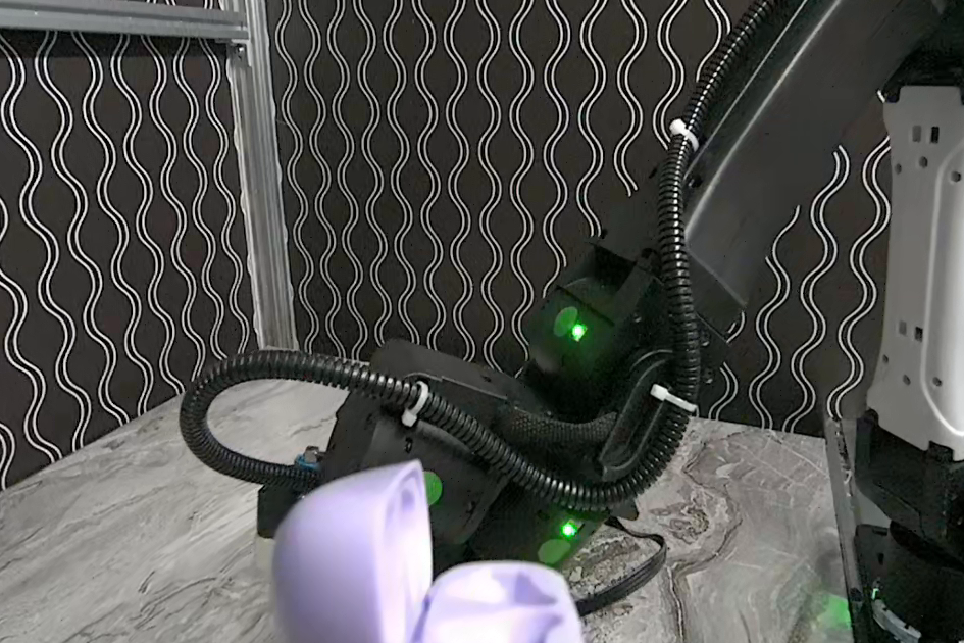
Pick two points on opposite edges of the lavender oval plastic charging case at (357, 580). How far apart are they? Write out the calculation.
True size ≈ 1.8 cm
Edges: (273, 580), (429, 580)
Size in pixels = 429 − 273 = 156 px
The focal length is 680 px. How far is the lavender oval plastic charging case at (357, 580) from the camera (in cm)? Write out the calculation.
Depth = focal length × true size / size in pixels = 680 × 1.8 / 156 = 7.8 cm
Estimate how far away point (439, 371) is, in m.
0.286
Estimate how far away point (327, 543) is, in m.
0.076
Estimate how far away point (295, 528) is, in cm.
8.0
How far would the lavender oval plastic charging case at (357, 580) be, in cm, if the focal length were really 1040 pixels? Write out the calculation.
Depth = focal length × true size / size in pixels = 1040 × 1.8 / 156 = 12.0 cm
